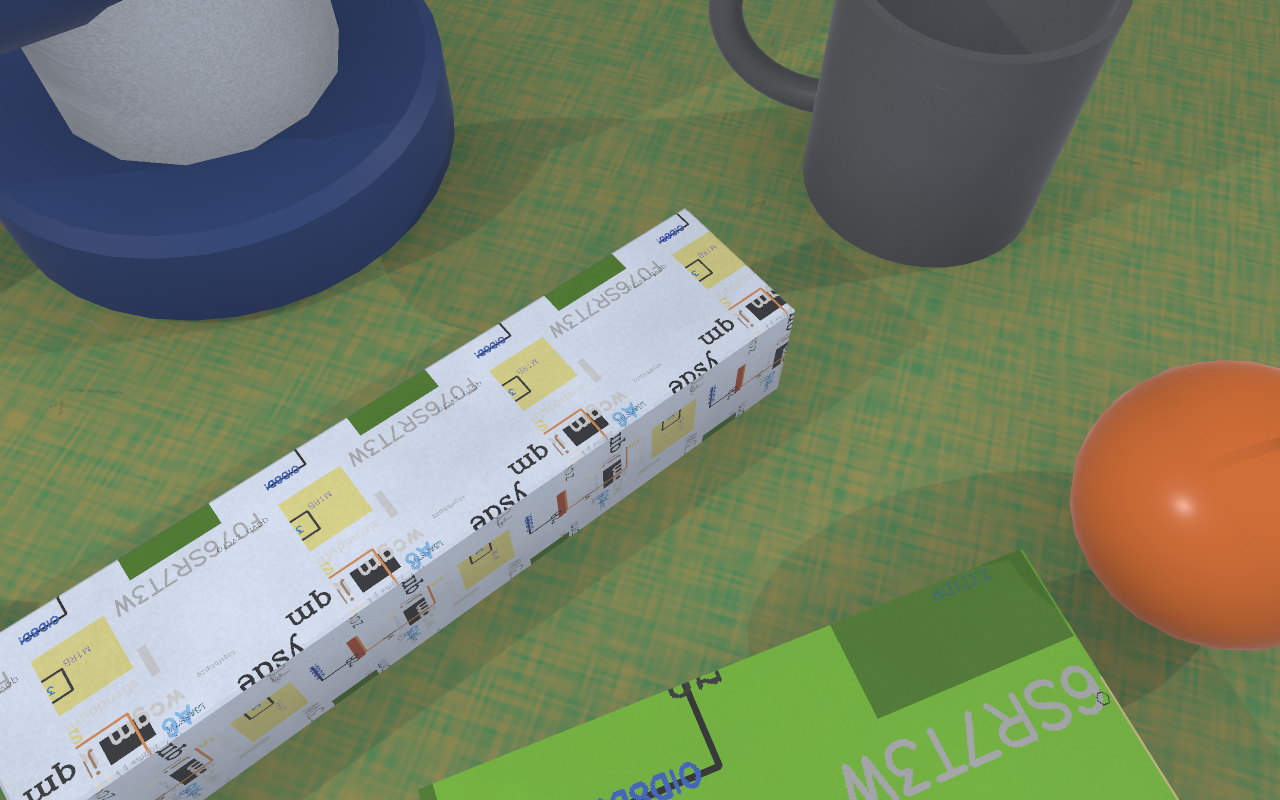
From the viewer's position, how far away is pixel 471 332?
299mm

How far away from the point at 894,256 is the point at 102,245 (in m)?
0.21

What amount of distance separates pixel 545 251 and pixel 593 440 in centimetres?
9.3

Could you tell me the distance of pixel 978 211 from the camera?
0.959 feet

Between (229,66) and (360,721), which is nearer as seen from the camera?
(360,721)

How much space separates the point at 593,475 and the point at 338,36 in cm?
15.5

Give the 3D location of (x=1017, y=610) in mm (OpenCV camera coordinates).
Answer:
(79, 44, 224)

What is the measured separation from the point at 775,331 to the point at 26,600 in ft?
0.63

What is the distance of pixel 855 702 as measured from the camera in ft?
0.70

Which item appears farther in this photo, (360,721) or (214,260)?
(214,260)

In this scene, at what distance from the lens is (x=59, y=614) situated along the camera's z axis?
0.713 ft

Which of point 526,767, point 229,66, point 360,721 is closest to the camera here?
point 526,767

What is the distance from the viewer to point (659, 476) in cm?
27.6

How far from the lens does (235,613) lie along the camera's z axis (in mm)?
218

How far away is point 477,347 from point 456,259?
0.224ft

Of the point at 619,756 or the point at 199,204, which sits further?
the point at 199,204

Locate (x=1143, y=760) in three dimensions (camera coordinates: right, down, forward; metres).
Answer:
(0.098, 0.070, 0.209)

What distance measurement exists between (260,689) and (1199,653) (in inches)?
8.31

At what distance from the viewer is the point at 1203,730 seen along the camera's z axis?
0.802 ft

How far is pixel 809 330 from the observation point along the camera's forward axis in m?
0.30

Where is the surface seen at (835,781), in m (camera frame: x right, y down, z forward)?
(0.037, 0.073, 0.206)

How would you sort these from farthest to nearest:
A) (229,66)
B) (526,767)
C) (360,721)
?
1. (229,66)
2. (360,721)
3. (526,767)

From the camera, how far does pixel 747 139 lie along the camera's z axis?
33.8 centimetres
